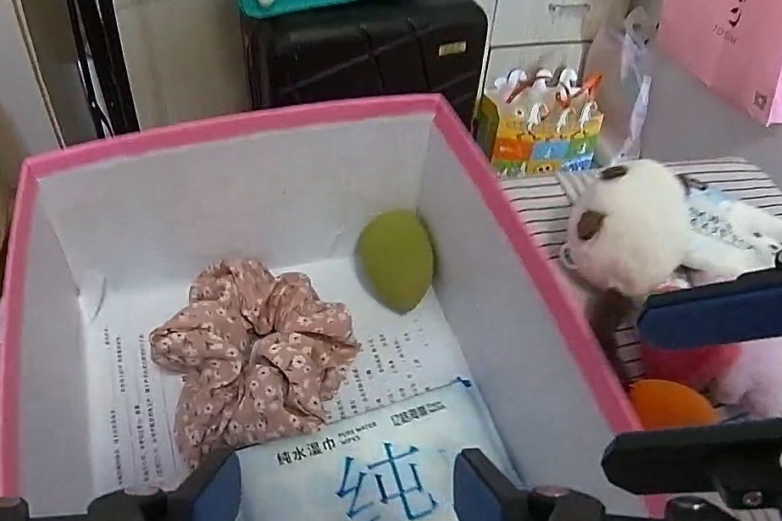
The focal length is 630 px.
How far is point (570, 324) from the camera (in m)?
0.221
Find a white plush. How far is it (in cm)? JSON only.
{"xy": [631, 222], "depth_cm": 32.5}
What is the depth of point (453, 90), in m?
0.942
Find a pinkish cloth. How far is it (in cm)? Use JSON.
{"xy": [259, 352], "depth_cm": 28.5}
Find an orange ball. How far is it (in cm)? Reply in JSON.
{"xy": [664, 406], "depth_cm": 28.5}
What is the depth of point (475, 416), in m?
0.293
